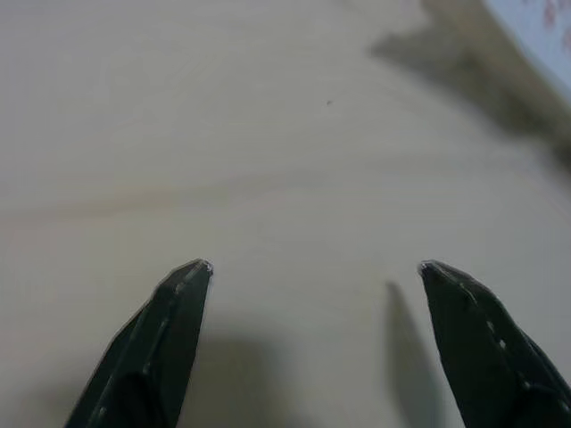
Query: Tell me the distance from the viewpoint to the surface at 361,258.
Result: 0.121 m
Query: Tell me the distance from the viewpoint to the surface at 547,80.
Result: 0.152 m
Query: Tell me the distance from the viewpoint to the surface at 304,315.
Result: 0.111 m
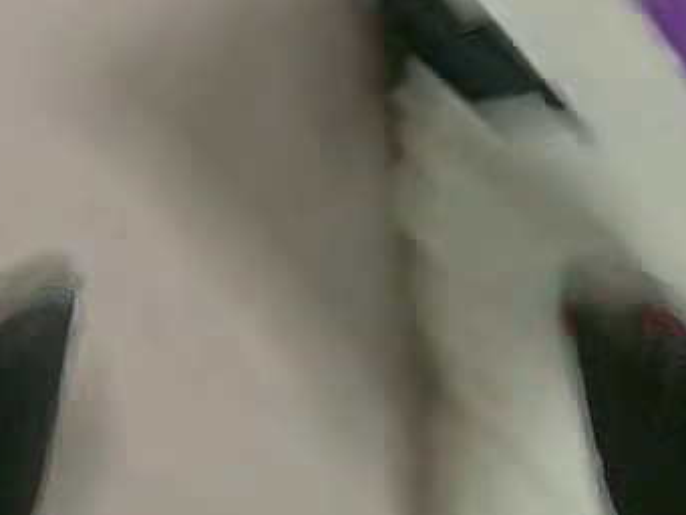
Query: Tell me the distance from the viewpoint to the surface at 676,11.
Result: 0.516 m
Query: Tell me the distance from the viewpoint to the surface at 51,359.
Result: 0.095 m
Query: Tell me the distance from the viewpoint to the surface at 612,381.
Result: 0.098 m
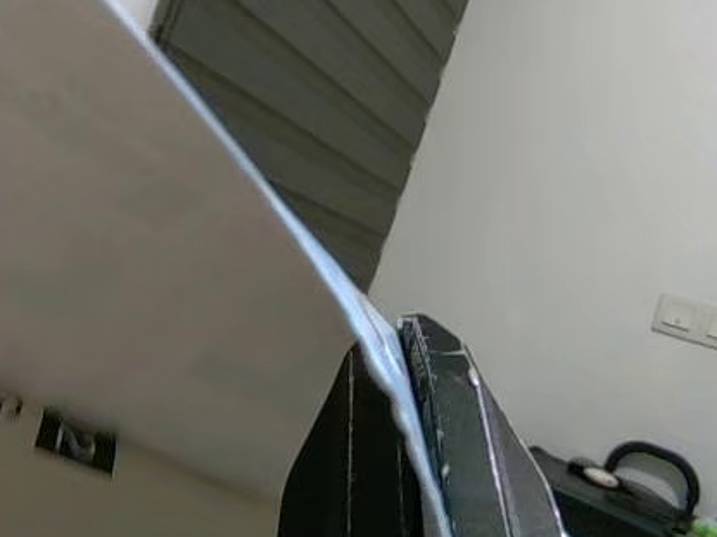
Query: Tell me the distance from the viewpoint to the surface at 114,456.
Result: 0.141 m
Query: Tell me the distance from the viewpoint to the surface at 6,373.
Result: 0.141 m
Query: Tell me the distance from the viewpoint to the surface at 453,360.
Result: 0.085 m
